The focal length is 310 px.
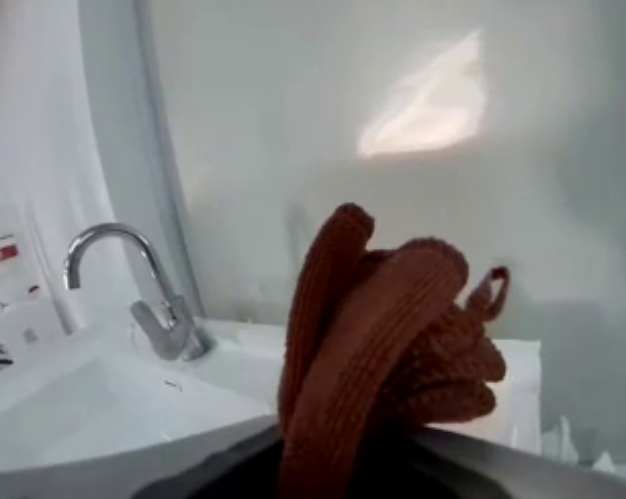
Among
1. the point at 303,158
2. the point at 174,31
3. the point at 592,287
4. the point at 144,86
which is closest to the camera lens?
the point at 592,287

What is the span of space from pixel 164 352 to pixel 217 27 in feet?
2.091

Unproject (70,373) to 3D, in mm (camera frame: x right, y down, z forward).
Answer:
(-530, 263, 546)

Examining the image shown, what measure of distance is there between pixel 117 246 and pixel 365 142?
0.632 metres

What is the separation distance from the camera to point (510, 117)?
14.25 inches

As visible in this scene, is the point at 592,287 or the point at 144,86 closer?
the point at 592,287

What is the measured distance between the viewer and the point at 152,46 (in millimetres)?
679

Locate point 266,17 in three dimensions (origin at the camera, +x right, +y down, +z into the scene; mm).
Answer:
(-87, -435, 504)

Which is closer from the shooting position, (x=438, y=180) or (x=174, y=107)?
(x=438, y=180)

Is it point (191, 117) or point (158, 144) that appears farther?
point (158, 144)

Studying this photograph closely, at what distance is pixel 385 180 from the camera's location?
1.574 feet

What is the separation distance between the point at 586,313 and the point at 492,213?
213mm

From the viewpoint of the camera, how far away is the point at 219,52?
57.7 centimetres

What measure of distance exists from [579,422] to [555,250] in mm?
323

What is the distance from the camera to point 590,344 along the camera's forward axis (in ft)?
1.200

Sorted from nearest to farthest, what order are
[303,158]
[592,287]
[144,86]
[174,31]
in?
[592,287], [303,158], [174,31], [144,86]

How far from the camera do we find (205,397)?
42.8cm

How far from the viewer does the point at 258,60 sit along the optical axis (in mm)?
538

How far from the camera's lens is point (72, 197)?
799mm

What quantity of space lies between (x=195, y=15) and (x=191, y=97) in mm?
189

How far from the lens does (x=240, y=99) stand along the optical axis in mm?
583

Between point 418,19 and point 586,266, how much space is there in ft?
1.419

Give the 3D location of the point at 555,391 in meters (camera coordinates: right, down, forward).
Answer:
(0.406, 0.235, 0.405)
